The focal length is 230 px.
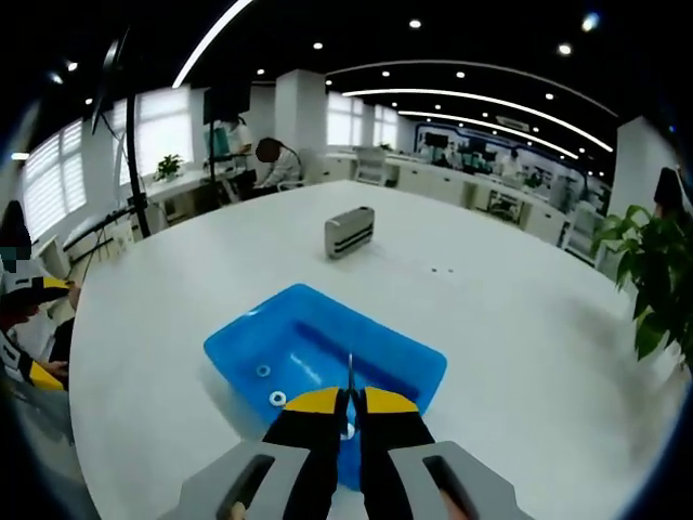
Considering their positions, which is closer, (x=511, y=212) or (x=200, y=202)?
(x=200, y=202)

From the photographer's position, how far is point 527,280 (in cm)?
37.2

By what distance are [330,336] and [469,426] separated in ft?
0.543

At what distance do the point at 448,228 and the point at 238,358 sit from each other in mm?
576

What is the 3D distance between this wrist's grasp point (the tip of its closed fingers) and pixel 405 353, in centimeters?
7.0

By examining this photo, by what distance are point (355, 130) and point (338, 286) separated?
606.3 centimetres

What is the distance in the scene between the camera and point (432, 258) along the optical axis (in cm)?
41.7

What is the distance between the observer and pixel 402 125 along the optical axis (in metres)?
5.217

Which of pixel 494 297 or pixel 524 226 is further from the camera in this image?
pixel 524 226

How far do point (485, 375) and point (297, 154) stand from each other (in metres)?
2.484

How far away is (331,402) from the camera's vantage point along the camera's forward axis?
8.5 cm

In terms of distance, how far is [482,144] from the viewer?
3.945 metres

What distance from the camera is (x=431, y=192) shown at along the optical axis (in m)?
2.341

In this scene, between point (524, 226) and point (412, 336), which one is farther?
point (524, 226)

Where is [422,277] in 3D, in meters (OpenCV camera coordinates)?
(0.119, 0.001, 0.358)

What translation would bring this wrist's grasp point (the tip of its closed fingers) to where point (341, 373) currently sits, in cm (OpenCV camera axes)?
(-1.1, 3.0, 8.0)

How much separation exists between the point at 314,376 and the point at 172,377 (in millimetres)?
158

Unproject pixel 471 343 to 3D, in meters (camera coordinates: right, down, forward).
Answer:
(0.147, 0.081, 0.240)

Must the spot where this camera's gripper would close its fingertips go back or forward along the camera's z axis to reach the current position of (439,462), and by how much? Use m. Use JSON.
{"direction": "back", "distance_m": 0.078}

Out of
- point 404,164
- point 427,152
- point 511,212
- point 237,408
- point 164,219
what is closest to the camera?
point 237,408

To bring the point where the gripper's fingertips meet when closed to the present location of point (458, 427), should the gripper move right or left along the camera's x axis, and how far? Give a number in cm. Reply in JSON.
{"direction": "right", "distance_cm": 9.3}

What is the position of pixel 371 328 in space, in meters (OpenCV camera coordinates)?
(0.020, 0.045, 0.196)

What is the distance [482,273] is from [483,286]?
5.0cm

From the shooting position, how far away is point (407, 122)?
5171 millimetres

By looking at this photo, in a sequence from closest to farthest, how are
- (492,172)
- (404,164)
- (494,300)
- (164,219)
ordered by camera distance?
(494,300) → (164,219) → (404,164) → (492,172)

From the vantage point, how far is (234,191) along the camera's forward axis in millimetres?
1990

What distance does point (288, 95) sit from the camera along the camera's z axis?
3023mm
